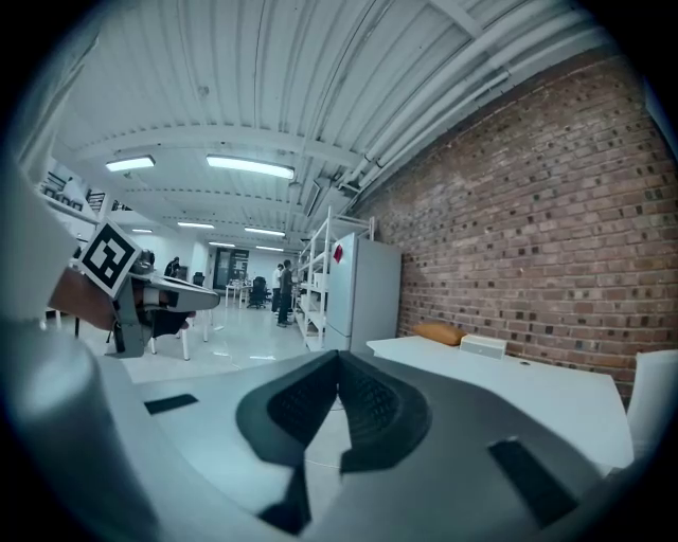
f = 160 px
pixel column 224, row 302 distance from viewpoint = 4.7 m.
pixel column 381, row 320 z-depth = 1.4 m.
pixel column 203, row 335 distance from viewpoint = 2.0 m.
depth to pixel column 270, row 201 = 3.3 m.
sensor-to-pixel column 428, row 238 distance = 1.3 m.
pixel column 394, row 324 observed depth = 1.5 m.
